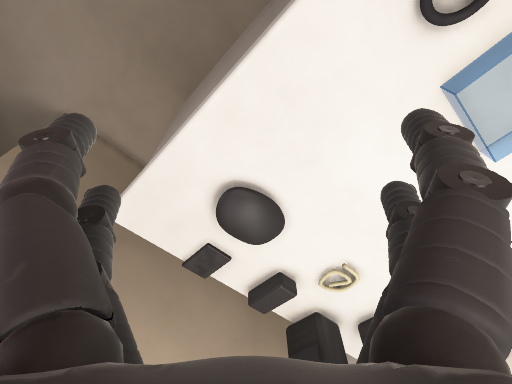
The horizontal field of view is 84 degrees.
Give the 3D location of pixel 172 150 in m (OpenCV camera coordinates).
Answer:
(-0.162, -0.081, 0.557)

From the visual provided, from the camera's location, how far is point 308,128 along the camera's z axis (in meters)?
0.534

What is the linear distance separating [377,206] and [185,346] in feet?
2.819

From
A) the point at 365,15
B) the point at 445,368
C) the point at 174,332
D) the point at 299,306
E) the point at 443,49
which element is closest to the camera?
the point at 445,368

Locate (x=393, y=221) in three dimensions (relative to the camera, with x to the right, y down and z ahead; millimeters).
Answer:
(60, 13, 125)

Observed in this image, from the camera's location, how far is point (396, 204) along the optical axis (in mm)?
126

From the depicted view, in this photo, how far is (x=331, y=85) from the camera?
48.9 centimetres

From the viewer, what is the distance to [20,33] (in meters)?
1.136

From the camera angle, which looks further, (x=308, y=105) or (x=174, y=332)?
(x=174, y=332)

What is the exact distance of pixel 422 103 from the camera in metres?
0.509

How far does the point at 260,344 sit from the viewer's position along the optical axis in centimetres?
133.3

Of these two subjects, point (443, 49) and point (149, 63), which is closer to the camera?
point (443, 49)

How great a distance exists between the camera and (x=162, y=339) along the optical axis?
1007 mm

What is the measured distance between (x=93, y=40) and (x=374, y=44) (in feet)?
3.800

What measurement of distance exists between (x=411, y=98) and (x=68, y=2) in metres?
1.261

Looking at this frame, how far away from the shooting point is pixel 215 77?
853 mm

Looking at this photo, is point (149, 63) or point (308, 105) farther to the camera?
point (149, 63)

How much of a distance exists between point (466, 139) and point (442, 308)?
73 mm

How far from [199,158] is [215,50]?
80.4 cm

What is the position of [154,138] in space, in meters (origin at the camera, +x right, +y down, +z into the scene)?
(-0.498, -0.263, 1.406)

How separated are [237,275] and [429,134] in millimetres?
733

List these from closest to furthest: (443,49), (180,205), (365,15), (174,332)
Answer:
(365,15) < (443,49) < (180,205) < (174,332)

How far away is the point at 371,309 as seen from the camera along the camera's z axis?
0.884 m
